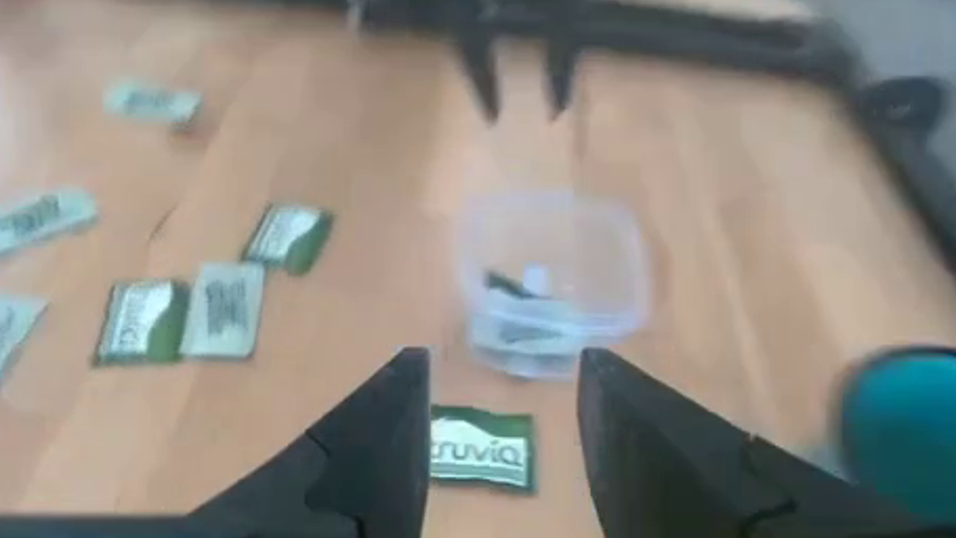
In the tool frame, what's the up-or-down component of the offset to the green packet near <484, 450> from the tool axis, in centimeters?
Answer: 11.8 centimetres down
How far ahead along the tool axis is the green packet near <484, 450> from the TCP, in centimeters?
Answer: 15.9 centimetres
